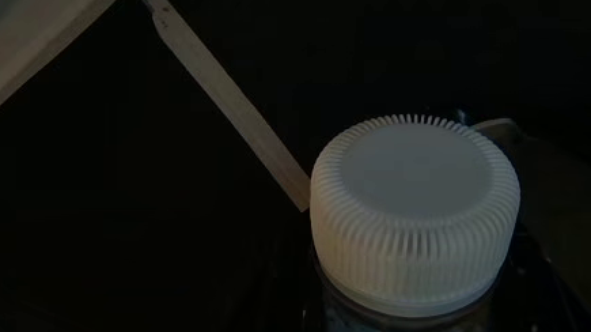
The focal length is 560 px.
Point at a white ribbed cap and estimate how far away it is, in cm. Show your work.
Pixel: (416, 195)
Endpoints: (311, 216), (515, 216)
Size in pixels = 515 - 311 = 204 px
Real size ≈ 2.7 cm
Distance from the camera = focal length * real size / size in pixels = 560 * 2.7 / 204 = 7.4 cm
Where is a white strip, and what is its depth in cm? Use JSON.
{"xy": [175, 31], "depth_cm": 56.6}
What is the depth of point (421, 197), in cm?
7.2
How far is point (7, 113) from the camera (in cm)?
57.2
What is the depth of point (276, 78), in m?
0.591
